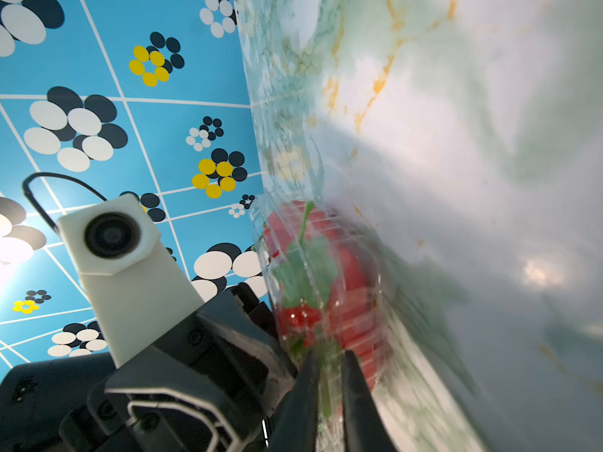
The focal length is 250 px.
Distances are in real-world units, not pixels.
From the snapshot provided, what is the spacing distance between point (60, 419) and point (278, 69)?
0.824 ft

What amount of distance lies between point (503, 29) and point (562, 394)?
6.5 centimetres

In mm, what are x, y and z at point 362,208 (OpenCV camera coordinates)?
(27, -7, 105)

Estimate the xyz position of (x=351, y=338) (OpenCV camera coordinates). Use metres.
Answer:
(0.020, 0.040, 0.097)

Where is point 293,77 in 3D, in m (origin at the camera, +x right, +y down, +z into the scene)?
(-0.004, -0.085, 0.154)

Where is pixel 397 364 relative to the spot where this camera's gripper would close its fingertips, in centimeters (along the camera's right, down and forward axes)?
(3.2, 0.5, 0.8)

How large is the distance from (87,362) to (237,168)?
34.9 centimetres

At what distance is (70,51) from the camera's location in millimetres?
341

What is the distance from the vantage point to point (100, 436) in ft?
0.42

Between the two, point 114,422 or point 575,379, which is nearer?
point 575,379

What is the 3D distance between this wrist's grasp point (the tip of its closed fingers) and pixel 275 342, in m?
0.02

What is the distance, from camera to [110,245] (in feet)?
0.46

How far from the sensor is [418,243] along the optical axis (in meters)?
0.07

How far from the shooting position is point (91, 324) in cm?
57.0

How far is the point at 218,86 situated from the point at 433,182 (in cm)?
42.7

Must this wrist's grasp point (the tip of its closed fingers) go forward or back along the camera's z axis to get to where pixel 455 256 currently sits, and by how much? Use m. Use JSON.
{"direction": "back", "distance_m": 0.033}

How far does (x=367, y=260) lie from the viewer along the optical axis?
10.1 cm

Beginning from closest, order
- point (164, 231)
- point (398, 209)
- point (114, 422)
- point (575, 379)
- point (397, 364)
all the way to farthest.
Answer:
point (575, 379) < point (398, 209) < point (397, 364) < point (114, 422) < point (164, 231)

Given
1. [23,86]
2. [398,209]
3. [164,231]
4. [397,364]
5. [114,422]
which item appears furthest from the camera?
[164,231]

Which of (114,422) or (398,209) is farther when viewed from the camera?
(114,422)

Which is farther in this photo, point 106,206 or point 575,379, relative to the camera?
point 106,206

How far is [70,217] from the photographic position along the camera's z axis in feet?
0.43

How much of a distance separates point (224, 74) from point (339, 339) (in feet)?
1.39

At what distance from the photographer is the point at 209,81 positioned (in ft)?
1.31

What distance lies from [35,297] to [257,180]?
1.446ft

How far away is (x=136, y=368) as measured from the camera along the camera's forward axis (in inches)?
4.57

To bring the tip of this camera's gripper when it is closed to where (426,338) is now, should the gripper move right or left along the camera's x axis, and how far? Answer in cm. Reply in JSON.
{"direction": "right", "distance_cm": 3.3}
